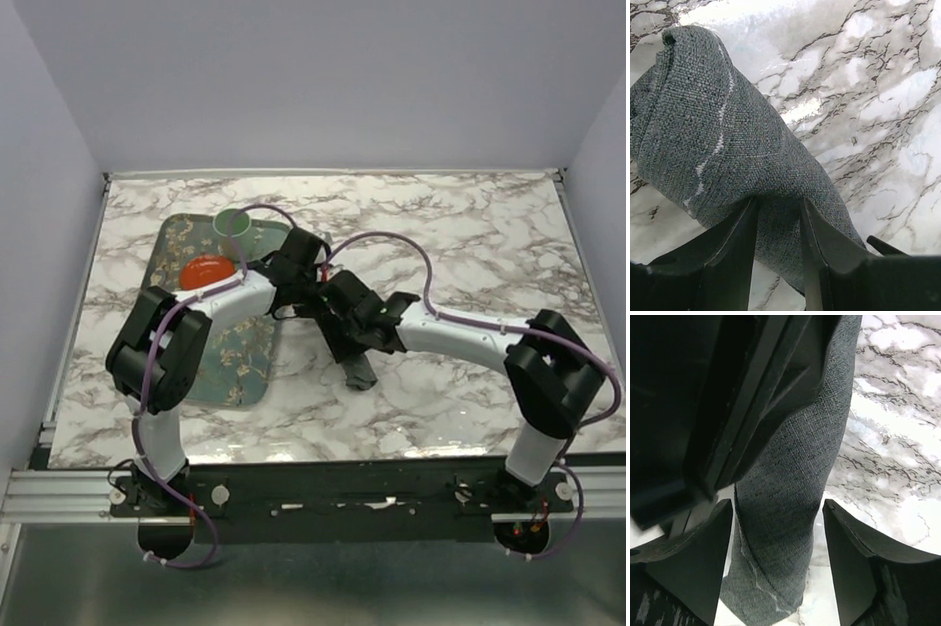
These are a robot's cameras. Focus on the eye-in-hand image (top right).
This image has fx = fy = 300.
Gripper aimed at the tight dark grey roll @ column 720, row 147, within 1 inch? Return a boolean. False
